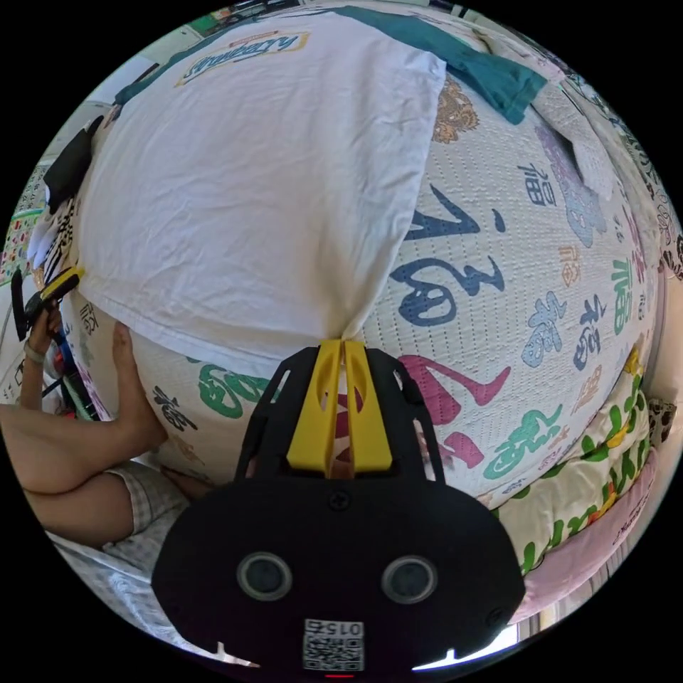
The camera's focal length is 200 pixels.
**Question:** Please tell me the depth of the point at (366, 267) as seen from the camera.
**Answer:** Approx. 15 cm

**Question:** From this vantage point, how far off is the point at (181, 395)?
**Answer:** Approx. 21 cm

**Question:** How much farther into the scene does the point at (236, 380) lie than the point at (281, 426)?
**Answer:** Approx. 12 cm

